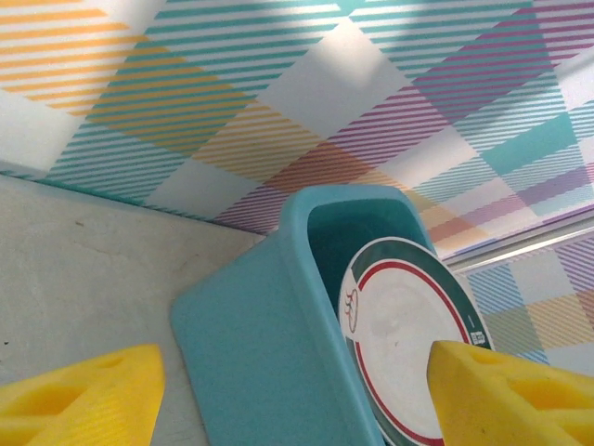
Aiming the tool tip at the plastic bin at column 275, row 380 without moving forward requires 0.012 meters left and 0.130 meters down.
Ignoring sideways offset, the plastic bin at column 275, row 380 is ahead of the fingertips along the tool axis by 0.106 meters.
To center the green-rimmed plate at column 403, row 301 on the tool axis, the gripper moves 0.097 meters right and 0.126 meters down.
